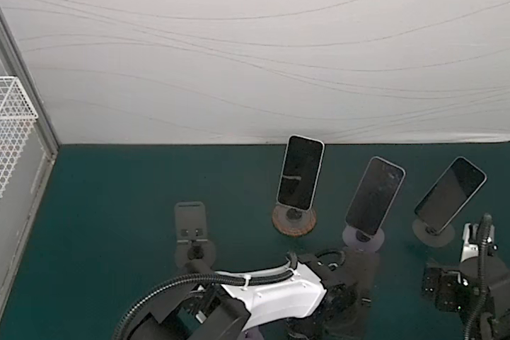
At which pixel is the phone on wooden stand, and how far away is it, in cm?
(305, 155), 102.1 cm
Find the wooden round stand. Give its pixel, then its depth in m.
(292, 223), 1.101 m
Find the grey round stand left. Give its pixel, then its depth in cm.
(194, 254), 105.8 cm
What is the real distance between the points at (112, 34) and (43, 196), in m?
0.399
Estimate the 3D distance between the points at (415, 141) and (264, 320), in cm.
80.6
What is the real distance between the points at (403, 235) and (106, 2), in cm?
74.9
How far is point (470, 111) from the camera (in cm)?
120.0
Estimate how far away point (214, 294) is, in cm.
56.5
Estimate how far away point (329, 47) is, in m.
1.038
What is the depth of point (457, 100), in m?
1.186
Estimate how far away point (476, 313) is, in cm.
66.2
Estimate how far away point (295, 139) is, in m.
1.009
